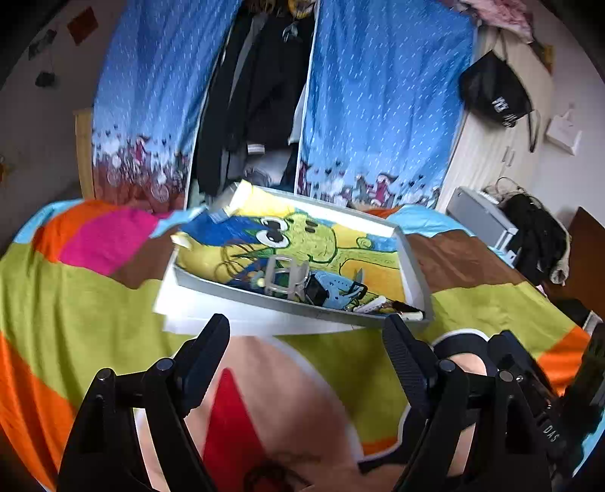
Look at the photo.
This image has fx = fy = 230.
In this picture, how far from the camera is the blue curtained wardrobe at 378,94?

69.0 centimetres.

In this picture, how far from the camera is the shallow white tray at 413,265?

36.6 centimetres.

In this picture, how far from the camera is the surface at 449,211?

98.3 centimetres.

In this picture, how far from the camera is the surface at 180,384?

6.3 centimetres.

